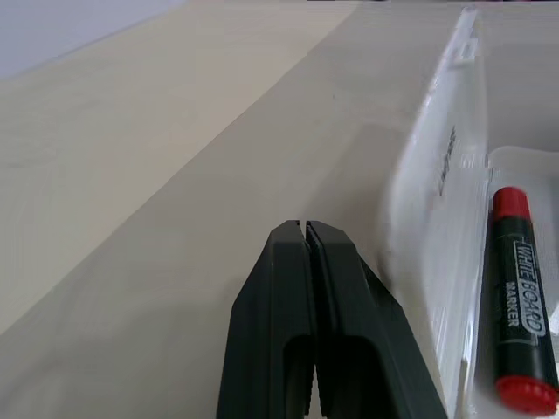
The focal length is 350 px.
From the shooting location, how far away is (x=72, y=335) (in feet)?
0.521

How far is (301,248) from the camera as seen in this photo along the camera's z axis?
0.247ft

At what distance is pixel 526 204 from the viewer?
175 mm

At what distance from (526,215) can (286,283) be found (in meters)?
0.160

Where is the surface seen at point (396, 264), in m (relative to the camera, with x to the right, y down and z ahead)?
(0.025, 0.011, 0.072)

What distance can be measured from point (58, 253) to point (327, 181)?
0.167 m

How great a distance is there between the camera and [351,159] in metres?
0.239

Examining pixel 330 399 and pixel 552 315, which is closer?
pixel 330 399

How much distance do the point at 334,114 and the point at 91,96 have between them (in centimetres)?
26.2

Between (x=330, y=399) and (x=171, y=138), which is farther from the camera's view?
(x=171, y=138)

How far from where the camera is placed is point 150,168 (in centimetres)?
26.0

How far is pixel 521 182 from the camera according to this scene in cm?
19.5

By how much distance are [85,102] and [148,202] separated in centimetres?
20.3

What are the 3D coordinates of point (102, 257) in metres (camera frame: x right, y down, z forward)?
(-0.100, 0.026, 0.196)

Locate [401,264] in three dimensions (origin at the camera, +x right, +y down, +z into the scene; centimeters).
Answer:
(2.6, 1.1, 7.3)

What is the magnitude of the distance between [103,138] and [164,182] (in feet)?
0.327

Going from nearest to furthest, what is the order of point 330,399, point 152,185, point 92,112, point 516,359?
point 330,399, point 516,359, point 152,185, point 92,112

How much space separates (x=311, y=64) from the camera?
380 millimetres

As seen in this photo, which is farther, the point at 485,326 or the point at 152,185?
the point at 152,185

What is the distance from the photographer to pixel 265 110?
31.1cm

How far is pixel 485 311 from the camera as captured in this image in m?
0.143

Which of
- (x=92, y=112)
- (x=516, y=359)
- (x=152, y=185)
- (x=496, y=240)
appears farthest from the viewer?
(x=92, y=112)

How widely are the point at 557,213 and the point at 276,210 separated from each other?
14.8cm
